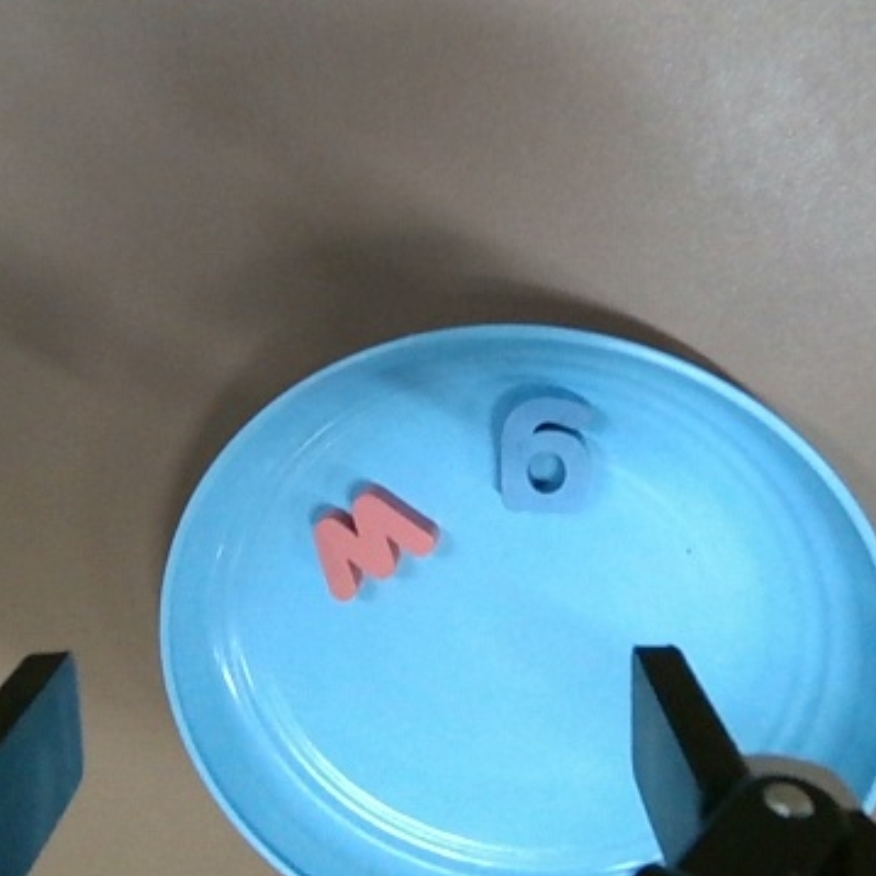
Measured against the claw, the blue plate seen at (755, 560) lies right.
